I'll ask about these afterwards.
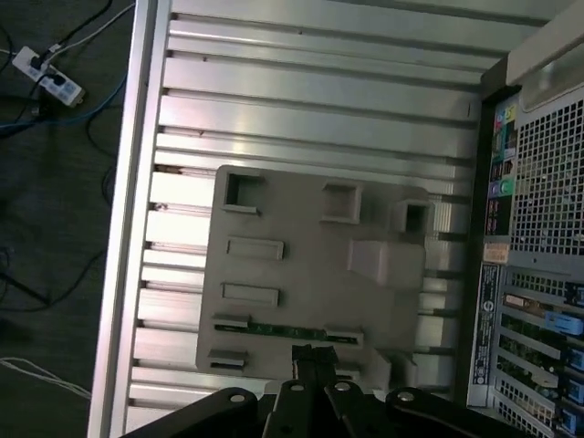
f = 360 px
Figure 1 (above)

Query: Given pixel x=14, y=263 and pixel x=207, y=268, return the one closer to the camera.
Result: Pixel x=207, y=268
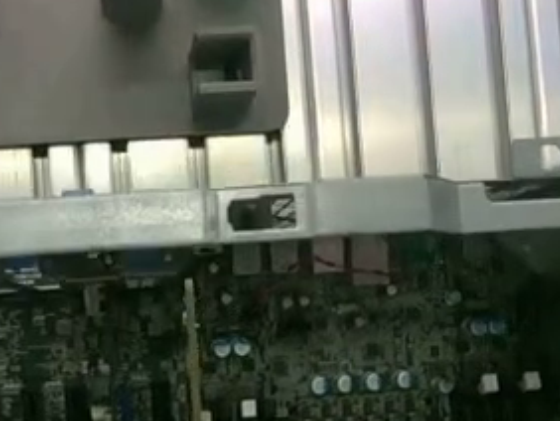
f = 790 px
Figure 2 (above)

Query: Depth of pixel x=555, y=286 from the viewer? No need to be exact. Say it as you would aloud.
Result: Three hundred eighty-four millimetres
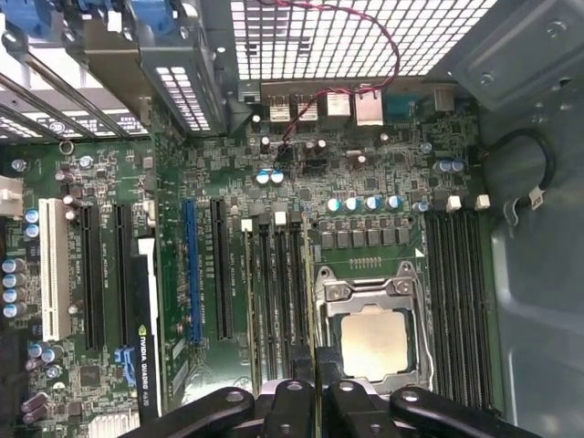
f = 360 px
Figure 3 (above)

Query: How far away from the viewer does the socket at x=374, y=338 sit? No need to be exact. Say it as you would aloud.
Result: Two hundred thirty-four millimetres
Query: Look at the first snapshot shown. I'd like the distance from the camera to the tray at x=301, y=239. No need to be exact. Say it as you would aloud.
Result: Three hundred sixty-two millimetres
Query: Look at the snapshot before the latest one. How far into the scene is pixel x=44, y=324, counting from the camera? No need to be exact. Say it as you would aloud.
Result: Three hundred sixty-one millimetres
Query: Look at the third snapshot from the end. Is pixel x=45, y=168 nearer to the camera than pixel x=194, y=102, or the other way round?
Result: Pixel x=194, y=102
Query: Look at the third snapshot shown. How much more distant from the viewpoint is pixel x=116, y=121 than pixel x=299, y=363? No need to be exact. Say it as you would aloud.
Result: Sixty-three millimetres
